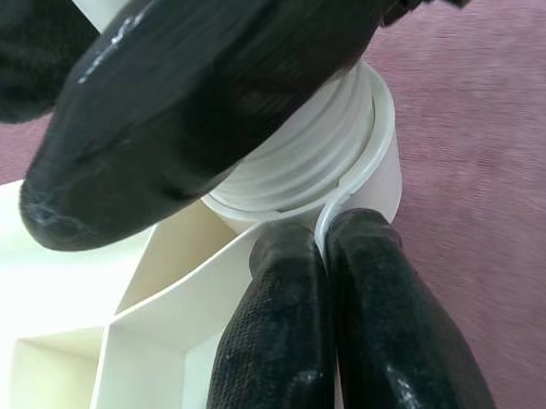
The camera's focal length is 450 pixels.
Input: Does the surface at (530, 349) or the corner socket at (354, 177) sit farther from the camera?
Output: surface at (530, 349)
